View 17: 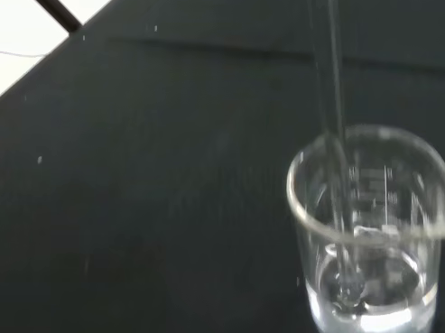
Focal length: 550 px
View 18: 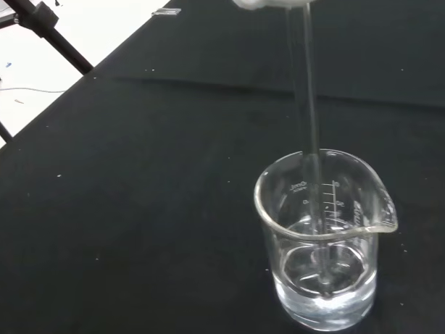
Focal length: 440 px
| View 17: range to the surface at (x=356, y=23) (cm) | 50.2 |
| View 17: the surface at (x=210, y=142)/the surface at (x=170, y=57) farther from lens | surface at (x=170, y=57) |
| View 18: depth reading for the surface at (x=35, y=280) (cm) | 35.7 |
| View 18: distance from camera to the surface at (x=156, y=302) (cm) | 32.0 |
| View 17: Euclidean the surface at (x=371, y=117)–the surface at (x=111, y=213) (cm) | 20.2 |
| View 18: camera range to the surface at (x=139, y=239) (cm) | 36.7 |
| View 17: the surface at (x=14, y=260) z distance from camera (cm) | 37.9 |
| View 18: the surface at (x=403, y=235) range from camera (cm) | 32.2 |
